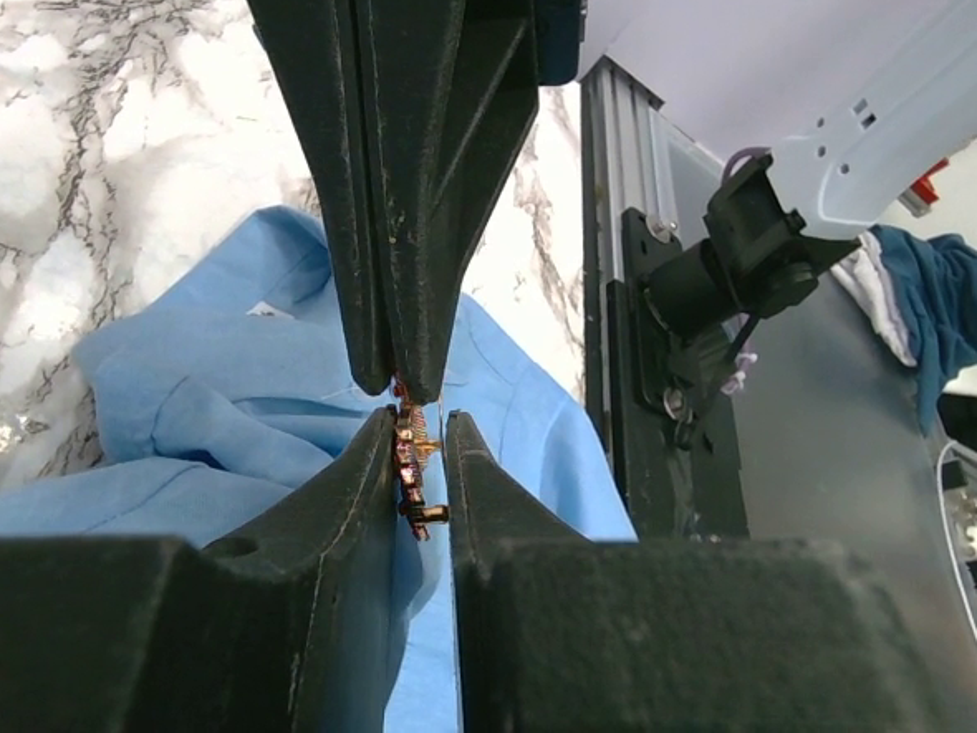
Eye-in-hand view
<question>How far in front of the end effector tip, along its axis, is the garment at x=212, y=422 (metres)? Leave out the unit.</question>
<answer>0.014</answer>
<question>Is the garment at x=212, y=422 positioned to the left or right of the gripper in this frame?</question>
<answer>left</answer>
